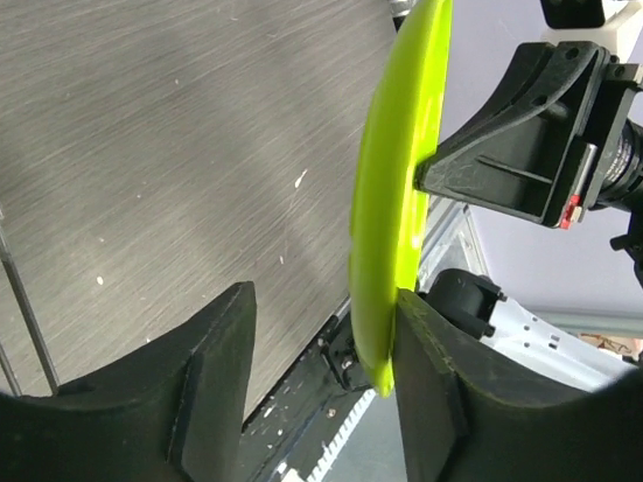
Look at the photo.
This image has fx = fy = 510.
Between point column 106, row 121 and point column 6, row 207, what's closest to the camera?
Point column 6, row 207
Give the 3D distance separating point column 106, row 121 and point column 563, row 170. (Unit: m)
0.312 m
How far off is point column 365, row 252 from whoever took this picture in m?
0.138 m
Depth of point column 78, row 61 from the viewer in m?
0.357 m
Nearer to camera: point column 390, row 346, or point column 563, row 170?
Point column 390, row 346
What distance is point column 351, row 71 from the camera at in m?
0.604 m
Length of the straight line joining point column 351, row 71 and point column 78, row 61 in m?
0.333 m
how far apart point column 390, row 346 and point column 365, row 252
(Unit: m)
0.030 m
